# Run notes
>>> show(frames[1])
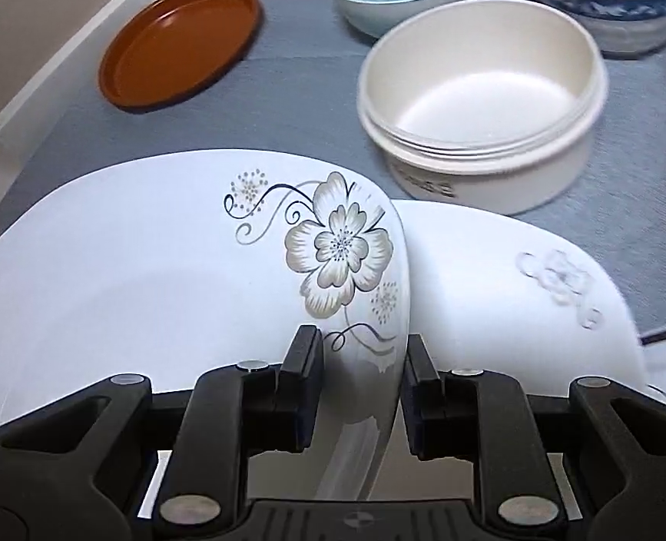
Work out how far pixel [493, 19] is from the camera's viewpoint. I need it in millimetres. 294 mm
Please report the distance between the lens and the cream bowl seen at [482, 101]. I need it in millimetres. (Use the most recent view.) 314 mm
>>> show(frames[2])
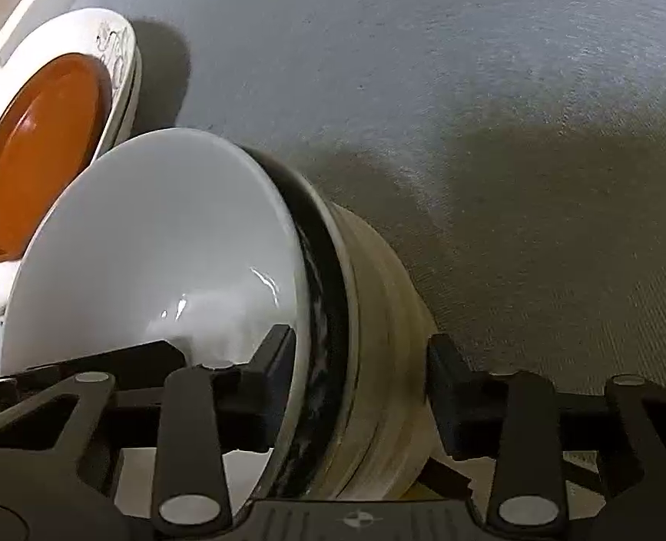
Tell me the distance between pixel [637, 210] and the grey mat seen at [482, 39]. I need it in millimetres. 104 mm
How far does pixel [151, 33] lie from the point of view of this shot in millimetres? 355 mm
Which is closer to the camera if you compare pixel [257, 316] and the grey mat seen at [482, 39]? pixel [257, 316]
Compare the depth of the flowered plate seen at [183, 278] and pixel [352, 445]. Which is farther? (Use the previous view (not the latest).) the flowered plate seen at [183, 278]
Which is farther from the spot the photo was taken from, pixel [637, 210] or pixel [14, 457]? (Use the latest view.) pixel [637, 210]
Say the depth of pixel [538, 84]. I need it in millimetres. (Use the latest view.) 210 mm
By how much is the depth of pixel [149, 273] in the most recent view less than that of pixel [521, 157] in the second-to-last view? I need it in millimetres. 58 mm
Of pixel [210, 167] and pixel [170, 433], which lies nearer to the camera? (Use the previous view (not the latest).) pixel [170, 433]
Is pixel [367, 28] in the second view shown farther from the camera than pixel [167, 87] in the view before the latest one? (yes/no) no
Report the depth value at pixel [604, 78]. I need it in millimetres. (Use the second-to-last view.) 233 mm
